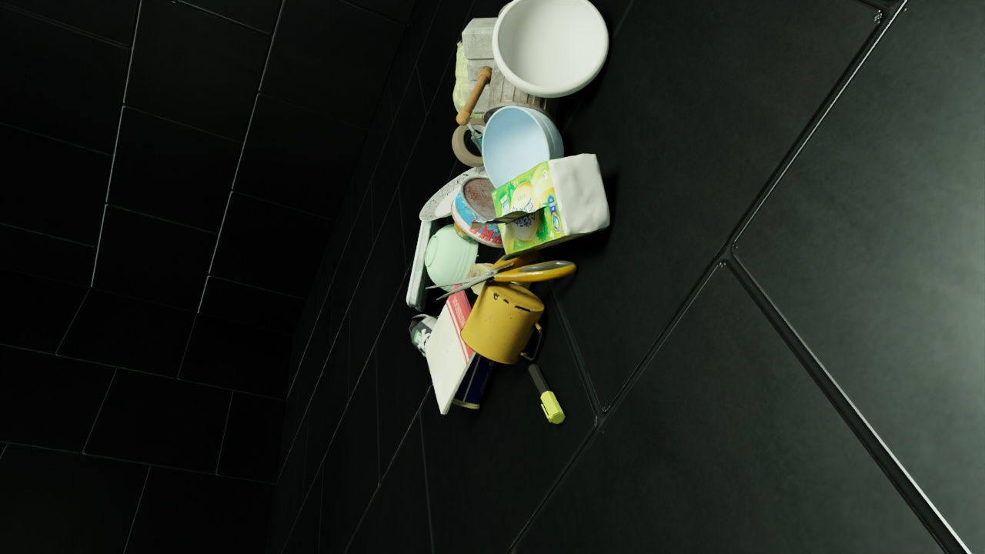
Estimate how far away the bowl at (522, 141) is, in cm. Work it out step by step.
Opposite edges: (483, 164), (557, 129)
Physical size across the line of sight ≈ 13.2 cm
Apparent size = √((557 − 483)² + (164 − 129)²) = 82 px
Focal length ≈ 710 px
Depth = focal length × physical size / apparent size = 710 × 13.2 / 82 = 114.3 cm
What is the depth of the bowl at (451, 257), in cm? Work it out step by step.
Opposite edges: (470, 239), (436, 285)
Physical size across the line of sight ≈ 11.6 cm
Apparent size = √((470 − 436)² + (285 − 239)²) = 57 px
Depth = focal length × physical size / apparent size = 710 × 11.6 / 57 = 144.5 cm
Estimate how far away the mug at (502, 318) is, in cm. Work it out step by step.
Opposite edges: (519, 286), (484, 357)
Physical size across the line of sight ≈ 11.7 cm
Apparent size = √((519 − 484)² + (357 − 286)²) = 79 px
Depth = focal length × physical size / apparent size = 710 × 11.7 / 79 = 105.2 cm
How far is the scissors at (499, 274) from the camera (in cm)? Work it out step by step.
Opposite edges: (450, 284), (574, 263)
Physical size across the line of sight ≈ 18.5 cm
Apparent size = √((574 − 450)² + (284 − 263)²) = 126 px
Depth = focal length × physical size / apparent size = 710 × 18.5 / 126 = 104.2 cm
